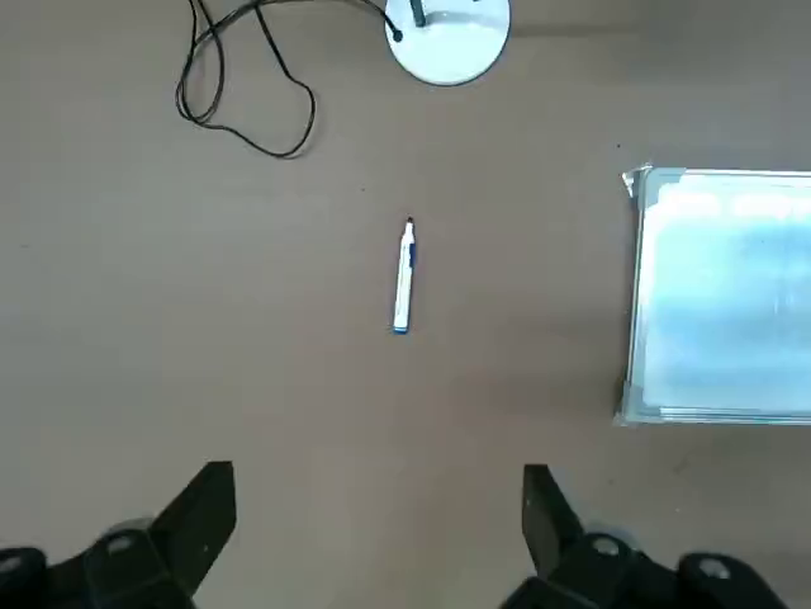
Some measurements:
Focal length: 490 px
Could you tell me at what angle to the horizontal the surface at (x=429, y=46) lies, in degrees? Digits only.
6

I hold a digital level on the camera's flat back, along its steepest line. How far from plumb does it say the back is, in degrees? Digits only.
84

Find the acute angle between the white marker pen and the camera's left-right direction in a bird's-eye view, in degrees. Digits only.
85

